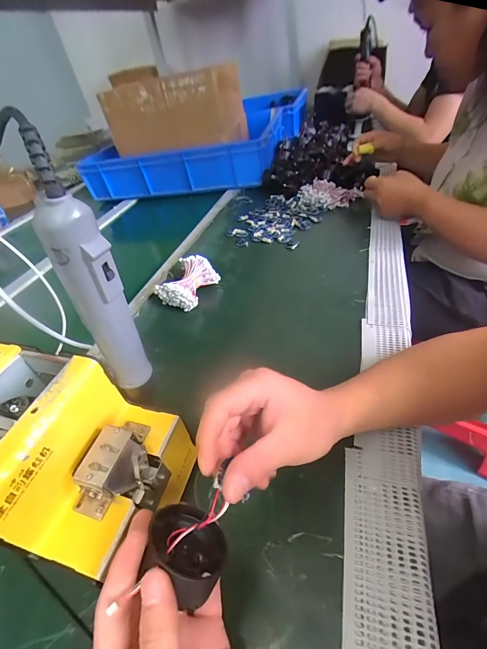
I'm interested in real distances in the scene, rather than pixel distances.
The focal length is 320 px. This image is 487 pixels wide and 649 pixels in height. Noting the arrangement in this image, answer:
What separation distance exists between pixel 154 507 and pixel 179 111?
998mm

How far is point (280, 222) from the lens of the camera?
72.6 cm

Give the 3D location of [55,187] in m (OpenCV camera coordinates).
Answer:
(-0.106, -0.077, 0.178)

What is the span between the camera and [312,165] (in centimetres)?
91.1

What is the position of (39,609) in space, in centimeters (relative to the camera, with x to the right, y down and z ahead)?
(-16.6, 23.1, 25.6)

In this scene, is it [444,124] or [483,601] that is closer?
[483,601]

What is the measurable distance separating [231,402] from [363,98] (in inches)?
49.67

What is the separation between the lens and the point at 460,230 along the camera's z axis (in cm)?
52.2

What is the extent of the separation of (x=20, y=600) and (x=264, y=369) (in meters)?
0.283

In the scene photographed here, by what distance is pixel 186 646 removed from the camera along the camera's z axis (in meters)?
0.190

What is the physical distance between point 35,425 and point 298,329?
0.364m

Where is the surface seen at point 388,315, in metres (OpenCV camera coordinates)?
(0.207, -0.012, 0.450)

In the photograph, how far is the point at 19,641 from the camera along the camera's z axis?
0.244 m

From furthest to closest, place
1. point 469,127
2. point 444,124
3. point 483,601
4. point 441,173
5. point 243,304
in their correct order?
point 444,124
point 441,173
point 469,127
point 243,304
point 483,601

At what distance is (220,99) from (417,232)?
0.622 meters

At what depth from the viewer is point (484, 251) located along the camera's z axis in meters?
0.500

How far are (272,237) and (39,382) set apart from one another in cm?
51.0

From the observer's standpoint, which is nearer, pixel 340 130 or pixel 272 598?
pixel 272 598

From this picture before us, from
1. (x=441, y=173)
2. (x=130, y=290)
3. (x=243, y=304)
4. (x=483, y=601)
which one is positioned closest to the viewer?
(x=483, y=601)

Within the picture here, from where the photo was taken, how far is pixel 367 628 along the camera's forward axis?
220mm

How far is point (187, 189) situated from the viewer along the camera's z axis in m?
0.946

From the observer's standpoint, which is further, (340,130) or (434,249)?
(340,130)

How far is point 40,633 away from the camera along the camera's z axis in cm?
24.6
